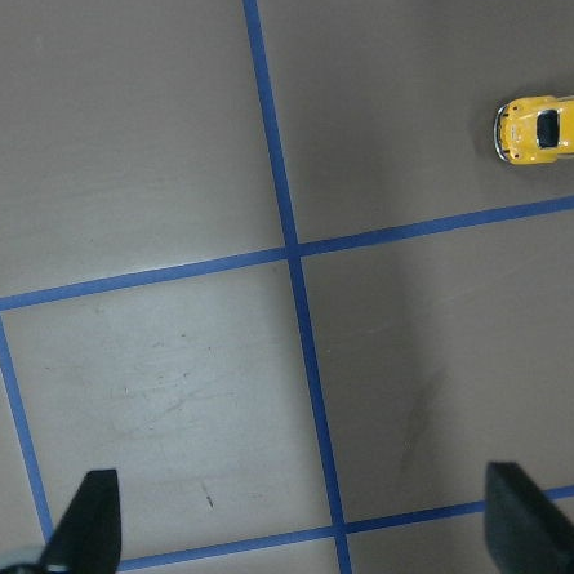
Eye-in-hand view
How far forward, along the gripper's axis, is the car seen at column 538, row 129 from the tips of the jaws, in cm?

Around 27 cm to go.

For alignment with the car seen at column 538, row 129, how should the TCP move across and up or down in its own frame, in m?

Shift 0.19 m to the right and 0.13 m up.

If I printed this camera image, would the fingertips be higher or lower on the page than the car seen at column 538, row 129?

In the camera image, the fingertips appear lower than the car seen at column 538, row 129.

